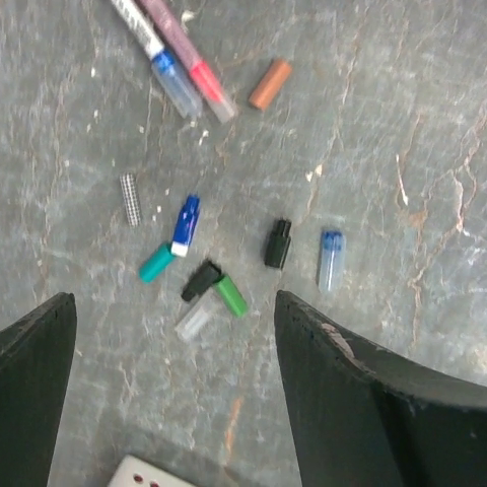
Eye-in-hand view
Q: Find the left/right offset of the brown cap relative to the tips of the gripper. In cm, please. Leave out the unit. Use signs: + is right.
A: +6.0
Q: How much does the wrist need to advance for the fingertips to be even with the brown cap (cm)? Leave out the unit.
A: 16.9
